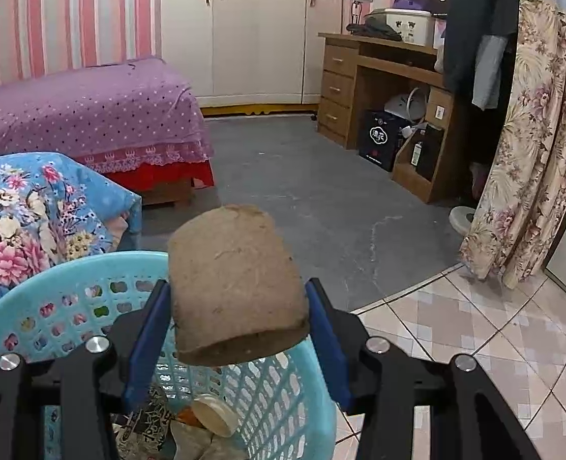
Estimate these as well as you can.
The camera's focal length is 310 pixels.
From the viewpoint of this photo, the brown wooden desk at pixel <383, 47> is one hundred fifty-four centimetres away.
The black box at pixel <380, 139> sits one hundred seventy-three centimetres from the camera.
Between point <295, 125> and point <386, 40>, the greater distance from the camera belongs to point <295, 125>.
